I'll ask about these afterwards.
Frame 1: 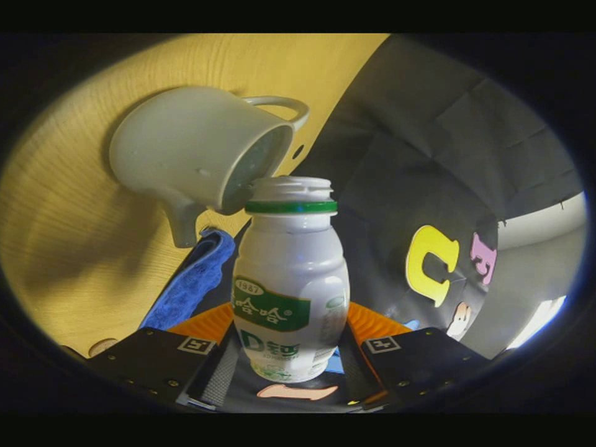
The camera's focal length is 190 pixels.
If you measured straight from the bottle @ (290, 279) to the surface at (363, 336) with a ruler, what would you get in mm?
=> 59 mm
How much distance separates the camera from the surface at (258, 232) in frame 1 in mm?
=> 83 mm
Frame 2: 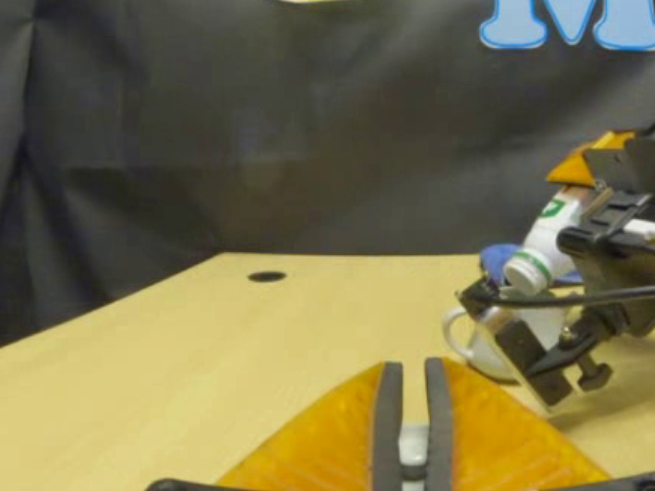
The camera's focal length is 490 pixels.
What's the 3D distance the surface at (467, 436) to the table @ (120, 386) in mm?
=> 386 mm
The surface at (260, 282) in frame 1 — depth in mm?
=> 76 mm
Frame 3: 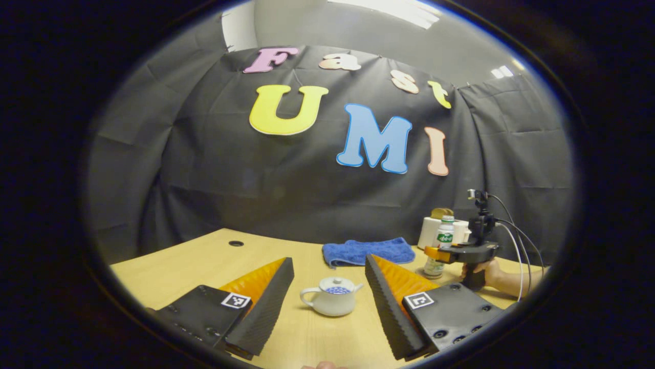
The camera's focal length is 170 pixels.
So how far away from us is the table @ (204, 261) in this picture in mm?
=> 325 mm
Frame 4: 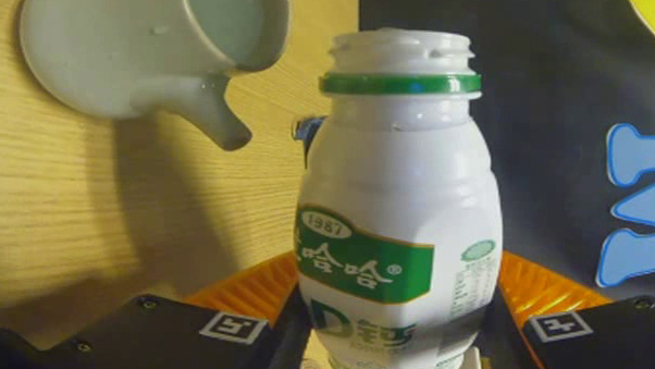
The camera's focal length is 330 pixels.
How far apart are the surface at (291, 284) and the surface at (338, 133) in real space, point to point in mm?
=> 68 mm
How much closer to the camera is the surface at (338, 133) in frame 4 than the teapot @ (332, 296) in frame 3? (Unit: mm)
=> 140 mm
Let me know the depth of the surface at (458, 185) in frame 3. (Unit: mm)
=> 782 mm
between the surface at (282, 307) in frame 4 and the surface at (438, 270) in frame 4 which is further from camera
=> The surface at (282, 307) in frame 4
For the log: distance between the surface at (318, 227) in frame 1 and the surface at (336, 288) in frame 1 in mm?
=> 33 mm
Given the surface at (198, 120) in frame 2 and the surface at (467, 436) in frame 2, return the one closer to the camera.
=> The surface at (467, 436) in frame 2
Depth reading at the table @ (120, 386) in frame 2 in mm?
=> 402 mm
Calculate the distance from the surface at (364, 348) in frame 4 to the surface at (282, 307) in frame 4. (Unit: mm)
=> 32 mm
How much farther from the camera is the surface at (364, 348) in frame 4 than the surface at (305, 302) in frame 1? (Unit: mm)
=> 24 mm
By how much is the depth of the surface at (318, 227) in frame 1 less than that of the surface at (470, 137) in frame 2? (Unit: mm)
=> 693 mm
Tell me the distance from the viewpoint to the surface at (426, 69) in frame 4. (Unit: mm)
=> 72 mm
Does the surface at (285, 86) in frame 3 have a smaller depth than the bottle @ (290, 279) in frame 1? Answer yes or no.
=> No
